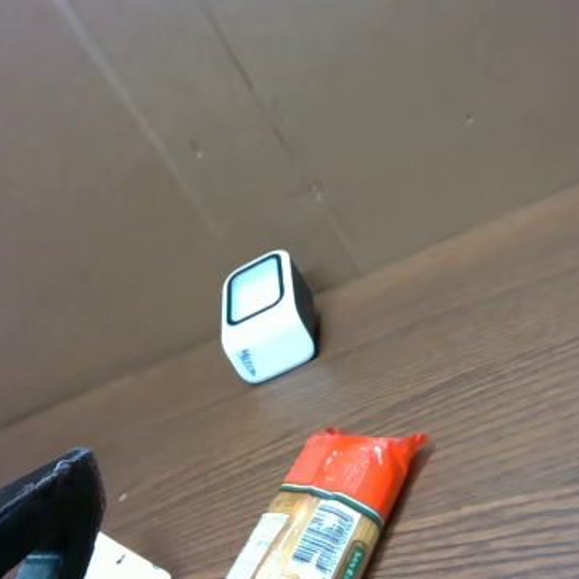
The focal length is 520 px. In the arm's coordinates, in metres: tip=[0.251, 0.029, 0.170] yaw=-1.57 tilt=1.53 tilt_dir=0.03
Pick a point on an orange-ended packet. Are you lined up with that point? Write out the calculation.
Orange-ended packet: pixel (314, 537)
Spot straight below the gripper: below the picture
Offset right in the picture ≈ -0.108 m
Offset up in the picture ≈ 0.126 m
Picture right, in the arm's axes = (cos(yaw), sin(yaw)) = (cos(-1.57), sin(-1.57)) = (0.001, -1.000)
Picture up, in the arm's axes = (-sin(yaw), cos(yaw)) = (1.000, 0.001)
Move = offset right * picture right + offset up * picture up = -0.108 * (0.001, -1.000) + 0.126 * (1.000, 0.001) = (0.126, 0.108) m
Target = tip + move = (0.251, 0.029) + (0.126, 0.108) = (0.377, 0.137) m
Distance to move = sqrt(0.126^2 + 0.108^2) = 0.166 m
Lined up (within 0.02 m)? 0.166 >= 0.02, so no
